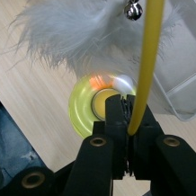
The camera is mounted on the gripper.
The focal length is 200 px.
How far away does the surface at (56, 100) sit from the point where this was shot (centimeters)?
About 46.7 cm.
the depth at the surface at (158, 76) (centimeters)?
About 47.7 cm.
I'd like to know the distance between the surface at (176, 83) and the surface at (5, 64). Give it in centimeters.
About 41.5 cm.
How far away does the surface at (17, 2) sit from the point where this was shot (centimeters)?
About 47.0 cm.
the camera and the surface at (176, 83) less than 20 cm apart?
No.
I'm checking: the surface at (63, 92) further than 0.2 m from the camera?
Yes.
